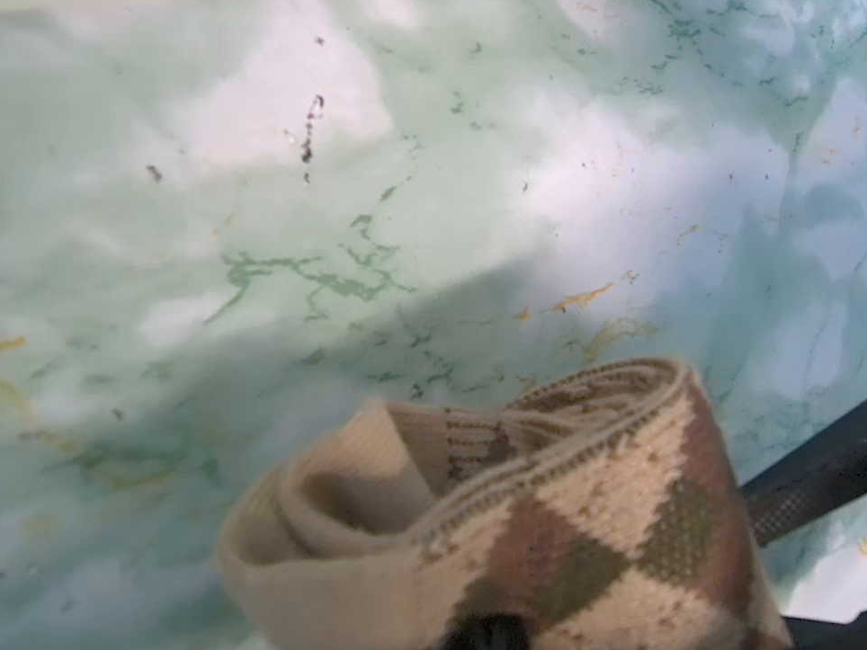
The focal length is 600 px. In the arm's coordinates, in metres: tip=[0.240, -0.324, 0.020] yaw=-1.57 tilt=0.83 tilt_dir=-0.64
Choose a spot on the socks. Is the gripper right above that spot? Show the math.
Socks: pixel (598, 543)
Going straight down, the gripper lands at: (477, 644)
Error right in the image ≈ 0.004 m
Error up in the image ≈ 0.018 m
Image right, in the arm's axes = (cos(yaw), sin(yaw)) = (cos(-1.57), sin(-1.57)) = (0.001, -1.000)
Image up, in the arm's axes = (-sin(yaw), cos(yaw)) = (1.000, 0.001)
Move = error right * image right + error up * image up = 0.004 * (0.001, -1.000) + 0.018 * (1.000, 0.001) = (0.018, -0.004) m
New position = tip + move = (0.240, -0.324) + (0.018, -0.004) = (0.258, -0.328) m
Length of the move = sqrt(0.018^2 + (-0.004)^2) = 0.018 m
Lined up (within 0.02 m)? 0.018 < 0.02, so yes
